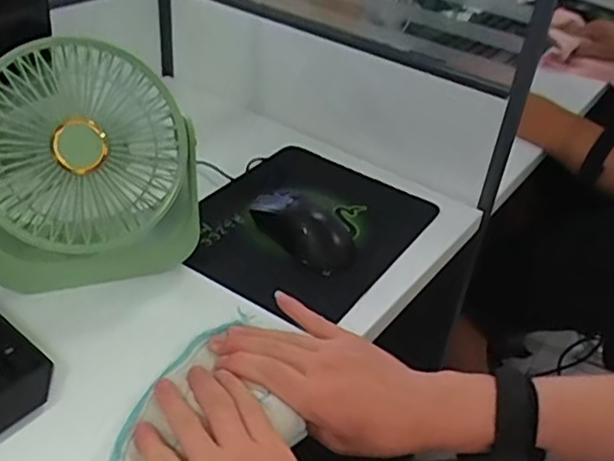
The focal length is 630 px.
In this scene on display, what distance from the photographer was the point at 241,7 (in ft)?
2.535

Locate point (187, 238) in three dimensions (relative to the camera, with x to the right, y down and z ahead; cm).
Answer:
(-10.7, 0.7, 56.3)

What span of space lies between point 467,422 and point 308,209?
0.252 metres

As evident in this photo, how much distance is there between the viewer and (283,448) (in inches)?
15.90

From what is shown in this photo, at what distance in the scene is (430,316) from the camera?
1.182 m

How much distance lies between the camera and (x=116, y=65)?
1.655 feet

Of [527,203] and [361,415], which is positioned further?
[527,203]

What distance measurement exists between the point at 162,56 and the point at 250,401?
584 mm

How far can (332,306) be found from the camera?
0.574 metres

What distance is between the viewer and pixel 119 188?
534mm

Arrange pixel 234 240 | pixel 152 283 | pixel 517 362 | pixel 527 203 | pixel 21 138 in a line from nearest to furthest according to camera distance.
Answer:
pixel 21 138 → pixel 152 283 → pixel 234 240 → pixel 527 203 → pixel 517 362

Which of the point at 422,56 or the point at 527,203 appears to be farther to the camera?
the point at 527,203

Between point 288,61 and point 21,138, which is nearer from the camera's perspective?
point 21,138

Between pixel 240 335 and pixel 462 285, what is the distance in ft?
2.263

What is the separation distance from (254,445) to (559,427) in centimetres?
20.4

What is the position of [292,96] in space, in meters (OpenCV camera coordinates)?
(-0.018, -0.168, 0.790)

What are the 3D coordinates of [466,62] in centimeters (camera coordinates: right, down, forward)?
(16.5, -17.3, 64.8)

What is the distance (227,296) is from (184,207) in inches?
3.36

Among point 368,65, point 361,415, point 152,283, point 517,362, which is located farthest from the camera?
point 517,362

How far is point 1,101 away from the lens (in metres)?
0.463

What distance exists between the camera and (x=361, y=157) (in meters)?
0.765

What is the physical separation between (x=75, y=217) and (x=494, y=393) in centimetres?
35.9

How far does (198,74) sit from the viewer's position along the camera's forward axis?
860mm
